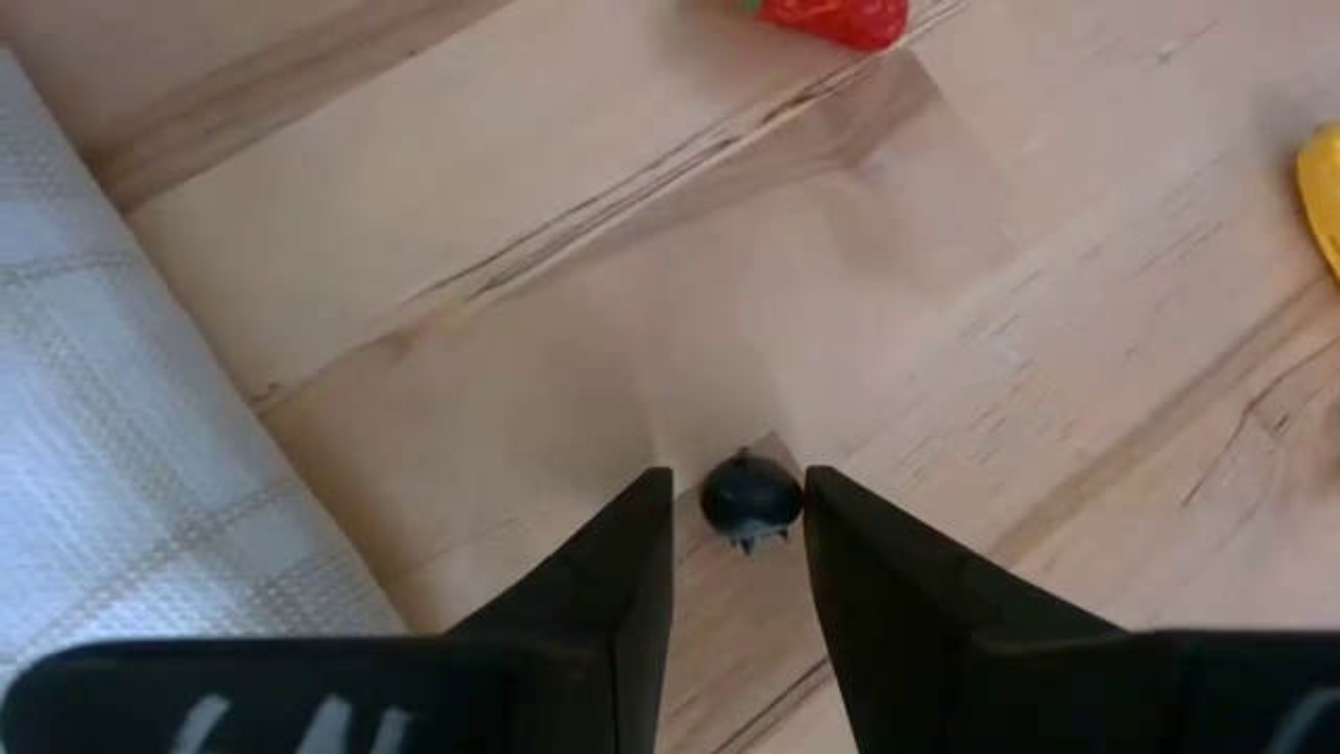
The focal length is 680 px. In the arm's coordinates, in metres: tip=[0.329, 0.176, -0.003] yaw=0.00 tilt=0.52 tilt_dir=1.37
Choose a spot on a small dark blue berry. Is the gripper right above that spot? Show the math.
Small dark blue berry: at (750, 491)
Spot straight below the gripper: (749, 493)
Gap right in the image ≈ -0.001 m
Gap up in the image ≈ 0.000 m
Image right, in the arm's axes = (cos(yaw), sin(yaw)) = (cos(0.00), sin(0.00)) = (1.000, 0.000)
Image up, in the arm's axes = (-sin(yaw), cos(yaw)) = (0.000, 1.000)
Move = gap right * image right + gap up * image up = -0.001 * (1.000, 0.000) + 0.000 * (0.000, 1.000) = (-0.001, 0.000) m
Target = tip + move = (0.329, 0.176) + (-0.001, 0.000) = (0.328, 0.176) m
Length of the move = sqrt((-0.001)^2 + 0.000^2) = 0.001 m
Lined up (within 0.02 m)? 0.001 < 0.02, so yes
